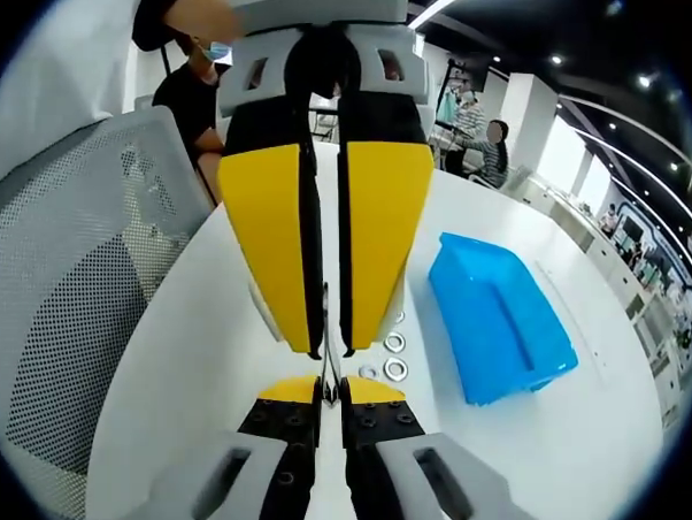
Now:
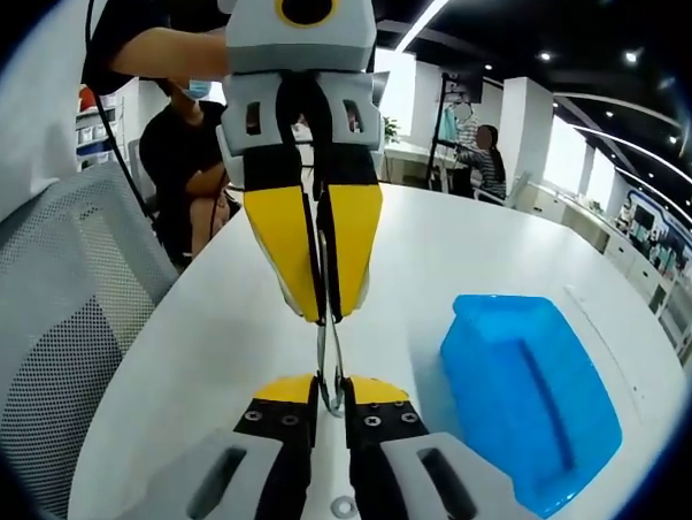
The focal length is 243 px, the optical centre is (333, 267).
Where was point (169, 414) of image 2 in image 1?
[221, 311]
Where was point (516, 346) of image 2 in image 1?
[491, 289]
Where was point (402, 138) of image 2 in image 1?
hidden
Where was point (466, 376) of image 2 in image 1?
[450, 289]
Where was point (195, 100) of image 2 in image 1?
[213, 61]
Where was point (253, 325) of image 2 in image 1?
hidden
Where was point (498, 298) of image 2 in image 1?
[475, 242]
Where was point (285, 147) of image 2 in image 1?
moved
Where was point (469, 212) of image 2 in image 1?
[458, 188]
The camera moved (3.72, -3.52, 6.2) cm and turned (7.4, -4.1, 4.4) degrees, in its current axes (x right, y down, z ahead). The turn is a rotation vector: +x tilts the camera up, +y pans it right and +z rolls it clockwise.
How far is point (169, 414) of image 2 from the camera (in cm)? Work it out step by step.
Match in image 1: (221, 311)
Lens distortion: too large to triangulate
Depth by eye ≈ 11.1 cm
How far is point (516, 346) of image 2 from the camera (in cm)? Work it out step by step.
Match in image 1: (491, 289)
Lens distortion: too large to triangulate
Depth by eye ≈ 17.6 cm
